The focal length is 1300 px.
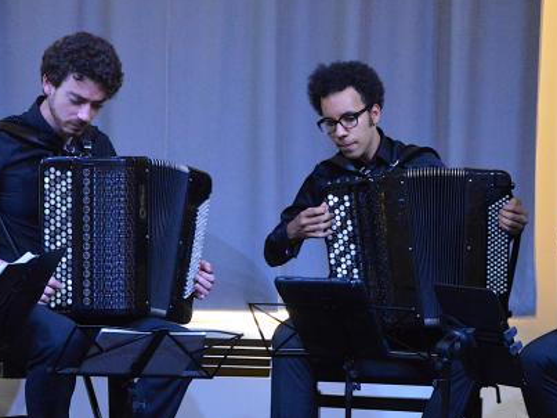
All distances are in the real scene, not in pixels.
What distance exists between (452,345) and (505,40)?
267 cm

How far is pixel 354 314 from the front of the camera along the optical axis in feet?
11.3

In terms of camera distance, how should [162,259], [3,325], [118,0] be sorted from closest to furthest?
[3,325] → [162,259] → [118,0]

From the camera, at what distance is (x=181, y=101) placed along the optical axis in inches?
217

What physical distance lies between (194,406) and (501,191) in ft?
6.47

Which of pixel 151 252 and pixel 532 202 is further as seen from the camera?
pixel 532 202

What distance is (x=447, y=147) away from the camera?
18.2 ft

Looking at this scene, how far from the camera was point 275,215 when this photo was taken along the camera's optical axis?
18.1 feet

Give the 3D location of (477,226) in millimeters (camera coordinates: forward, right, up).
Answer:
(3975, 604, -52)

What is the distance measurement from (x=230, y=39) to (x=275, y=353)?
2.21 m

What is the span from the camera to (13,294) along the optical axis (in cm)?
316

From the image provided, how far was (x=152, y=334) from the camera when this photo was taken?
3300 millimetres

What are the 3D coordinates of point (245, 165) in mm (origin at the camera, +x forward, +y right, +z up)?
(5517, -142, 185)

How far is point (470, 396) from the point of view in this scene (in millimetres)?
4006

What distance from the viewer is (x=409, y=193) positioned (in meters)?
3.95

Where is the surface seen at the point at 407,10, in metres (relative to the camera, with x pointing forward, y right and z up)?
(5.53, 0.54, 0.84)

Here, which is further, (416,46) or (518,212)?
(416,46)

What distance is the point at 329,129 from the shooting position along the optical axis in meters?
4.39

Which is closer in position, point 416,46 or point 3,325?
point 3,325

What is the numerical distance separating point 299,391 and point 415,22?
6.95 ft

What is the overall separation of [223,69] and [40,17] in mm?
805

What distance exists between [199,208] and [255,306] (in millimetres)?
471

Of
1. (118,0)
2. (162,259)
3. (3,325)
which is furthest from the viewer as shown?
(118,0)
